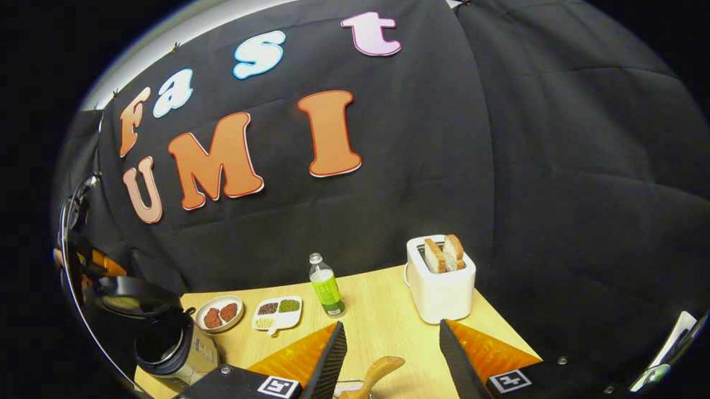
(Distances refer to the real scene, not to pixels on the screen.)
Please determine how far apart pixel x=275, y=214 and pixel x=219, y=184 are.
Answer: About 0.242 m.
Find the distance between pixel x=250, y=170 and the camera.
Answer: About 0.711 m.
Determine the distance from pixel x=313, y=318 to pixel x=493, y=85.
Answer: About 1.103 m.
pixel x=214, y=289 or pixel x=313, y=318 nearer to camera
Answer: Pixel x=313, y=318.
Would you say pixel x=417, y=161 sits under 1 m away from the camera? Return a boolean.
Answer: True
